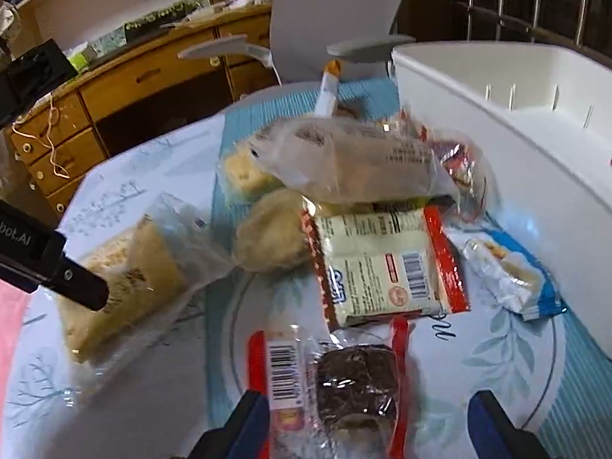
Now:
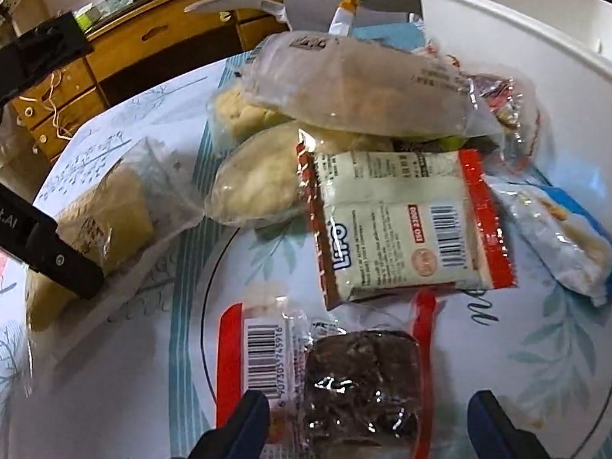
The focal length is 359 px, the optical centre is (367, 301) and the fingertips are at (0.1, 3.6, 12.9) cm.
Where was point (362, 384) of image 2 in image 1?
[357, 381]
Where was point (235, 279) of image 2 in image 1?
[256, 312]
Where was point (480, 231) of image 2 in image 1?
[440, 271]
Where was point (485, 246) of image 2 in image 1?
[444, 282]
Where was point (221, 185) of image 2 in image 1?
[242, 241]
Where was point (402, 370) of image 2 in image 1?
[384, 370]
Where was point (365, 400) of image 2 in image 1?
[360, 392]
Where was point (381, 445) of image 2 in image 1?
[372, 425]
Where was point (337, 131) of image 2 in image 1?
[332, 203]
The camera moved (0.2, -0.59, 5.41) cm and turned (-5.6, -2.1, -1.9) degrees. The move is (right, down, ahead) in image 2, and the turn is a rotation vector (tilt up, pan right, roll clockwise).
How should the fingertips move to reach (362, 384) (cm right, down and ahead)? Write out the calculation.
Match in image 1: (357, 381)
Lens distortion: small
With the camera's turn undone = (357, 381) rotated by (5.6, 2.1, 1.9) degrees = (368, 345)
Parallax in y = 345 - 384 = -39 px
Pixels from centre = 345 - 301 = 44 px
Depth = (focal length * move down - pixels from centre * move ahead) / parallax = (359 * (-0.59) - 44 * 5.41) / (-39) = (-211.81 - 238.04) / (-39) = -449.85 / (-39) = 11.5 cm
Right of the camera = (x - centre x) * depth / focal length = (362 - 367) * 11.5 / 359 = -0.2 cm
Down from the camera = (y - centre y) * depth / focal length = (384 - 301) * 11.5 / 359 = 2.7 cm
From the fingertips = (right, down, depth) - fingertips = (-0.2, 2.7, 11.5) - (0.1, 3.6, 12.9) = (-0.3, -0.9, -1.4) cm
Is that point where the fingertips would close? maybe
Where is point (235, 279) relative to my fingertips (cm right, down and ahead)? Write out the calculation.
Match in image 1: (256, 312)
Lens distortion: too large to triangulate
Estimated depth: about 16.4 cm
Right of the camera: about -6.4 cm
Down from the camera: about -1.0 cm
From the fingertips = (right, down, depth) - fingertips = (-6.4, -1.0, 16.4) - (0.1, 3.6, 12.9) = (-6.5, -4.6, 3.5) cm
Is that point where the fingertips would close? no
